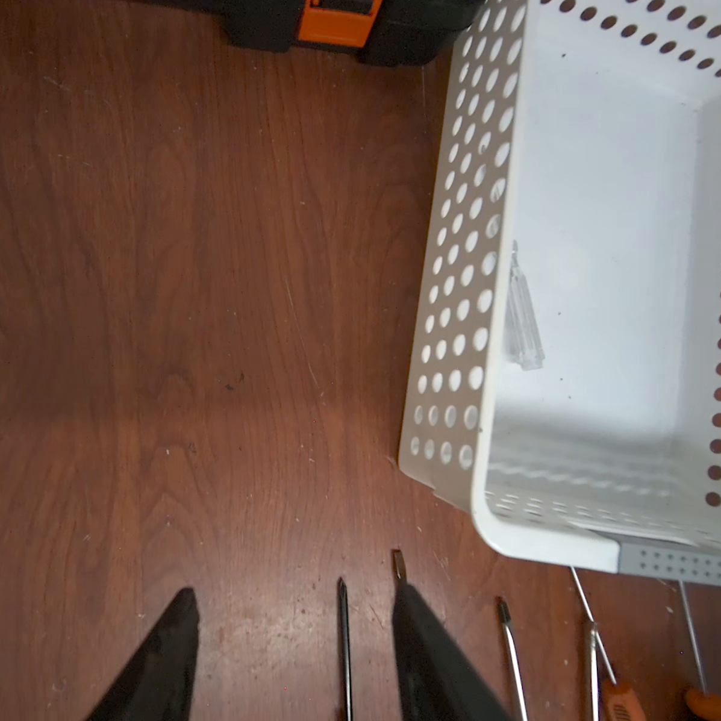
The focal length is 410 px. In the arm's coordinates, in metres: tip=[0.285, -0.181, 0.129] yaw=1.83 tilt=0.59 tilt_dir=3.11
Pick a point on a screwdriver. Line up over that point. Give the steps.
Screwdriver: at (619, 697)
Going straight down, the gripper lands at: (254, 495)
Error right in the picture ≈ 0.208 m
Error up in the picture ≈ -0.113 m
Picture right, in the arm's axes = (cos(yaw), sin(yaw)) = (cos(1.83), sin(1.83)) = (-0.256, 0.967)
Picture up, in the arm's axes = (-sin(yaw), cos(yaw)) = (-0.967, -0.256)
Move = error right * picture right + error up * picture up = 0.208 * (-0.256, 0.967) + (-0.113) * (-0.967, -0.256) = (0.056, 0.230) m
Target = tip + move = (0.285, -0.181) + (0.056, 0.230) = (0.341, 0.049) m
Distance to move = sqrt(0.056^2 + 0.230^2) = 0.237 m
Lined up before moving (within 0.02 m)? 0.237 >= 0.02, so no
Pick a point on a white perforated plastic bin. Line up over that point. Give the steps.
White perforated plastic bin: at (676, 162)
Going straight down, the gripper lands at: (254, 495)
Error right in the picture ≈ 0.284 m
Error up in the picture ≈ 0.198 m
Picture right, in the arm's axes = (cos(yaw), sin(yaw)) = (cos(1.83), sin(1.83)) = (-0.256, 0.967)
Picture up, in the arm's axes = (-sin(yaw), cos(yaw)) = (-0.967, -0.256)
Move = error right * picture right + error up * picture up = 0.284 * (-0.256, 0.967) + 0.198 * (-0.967, -0.256) = (-0.264, 0.224) m
Target = tip + move = (0.285, -0.181) + (-0.264, 0.224) = (0.021, 0.043) m
Distance to move = sqrt((-0.264)^2 + 0.224^2) = 0.346 m
Lined up before moving (within 0.02 m)? 0.346 >= 0.02, so no
